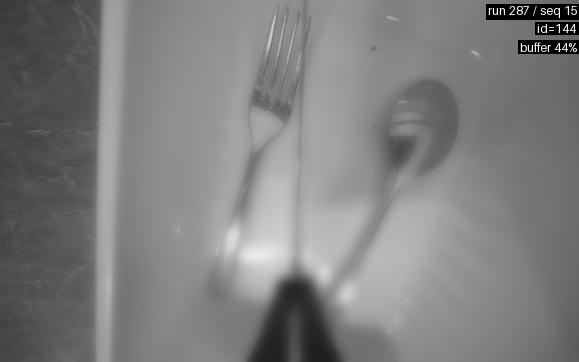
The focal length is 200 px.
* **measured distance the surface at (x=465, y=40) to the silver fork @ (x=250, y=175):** 125 mm
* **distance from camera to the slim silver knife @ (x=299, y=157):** 116 mm
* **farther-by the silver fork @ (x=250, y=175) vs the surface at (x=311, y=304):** 45 mm
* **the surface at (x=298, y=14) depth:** 99 mm
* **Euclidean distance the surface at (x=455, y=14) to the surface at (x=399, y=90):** 38 mm
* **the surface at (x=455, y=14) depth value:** 95 mm
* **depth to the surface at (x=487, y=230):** 102 mm
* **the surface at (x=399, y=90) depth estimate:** 106 mm
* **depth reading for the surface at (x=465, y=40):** 98 mm
